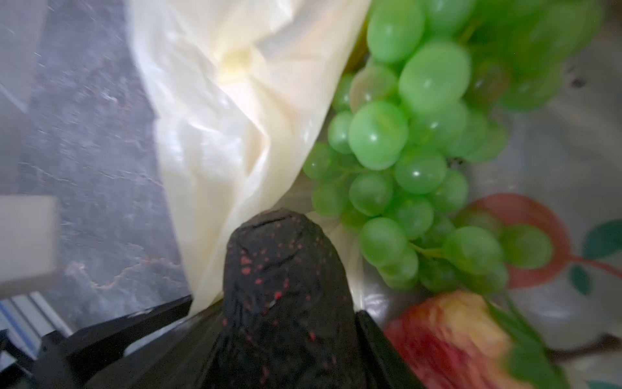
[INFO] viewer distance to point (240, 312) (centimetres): 6.6
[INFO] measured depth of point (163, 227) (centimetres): 18.7
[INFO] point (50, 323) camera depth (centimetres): 25.5
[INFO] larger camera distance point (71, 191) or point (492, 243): point (71, 191)
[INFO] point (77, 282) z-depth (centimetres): 23.3
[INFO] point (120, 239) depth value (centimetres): 20.6
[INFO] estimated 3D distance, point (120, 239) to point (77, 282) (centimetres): 8.8
